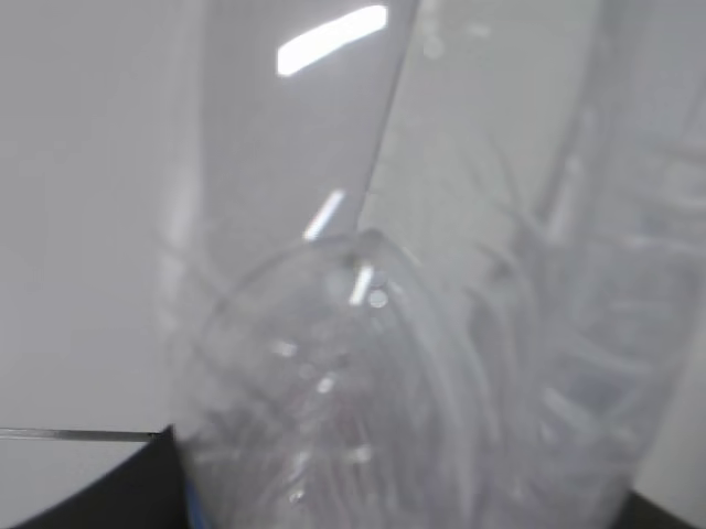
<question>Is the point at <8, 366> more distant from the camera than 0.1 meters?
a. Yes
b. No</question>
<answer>a. Yes</answer>
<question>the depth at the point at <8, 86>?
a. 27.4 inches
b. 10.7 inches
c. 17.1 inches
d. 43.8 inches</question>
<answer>b. 10.7 inches</answer>
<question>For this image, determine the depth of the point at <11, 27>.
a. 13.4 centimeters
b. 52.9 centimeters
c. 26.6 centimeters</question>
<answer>c. 26.6 centimeters</answer>
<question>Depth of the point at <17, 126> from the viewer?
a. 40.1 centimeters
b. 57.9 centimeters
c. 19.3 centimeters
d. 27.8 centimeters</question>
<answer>d. 27.8 centimeters</answer>
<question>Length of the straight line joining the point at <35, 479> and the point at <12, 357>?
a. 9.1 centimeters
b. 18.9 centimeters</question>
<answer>a. 9.1 centimeters</answer>
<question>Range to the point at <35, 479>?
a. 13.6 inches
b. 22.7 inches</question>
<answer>a. 13.6 inches</answer>
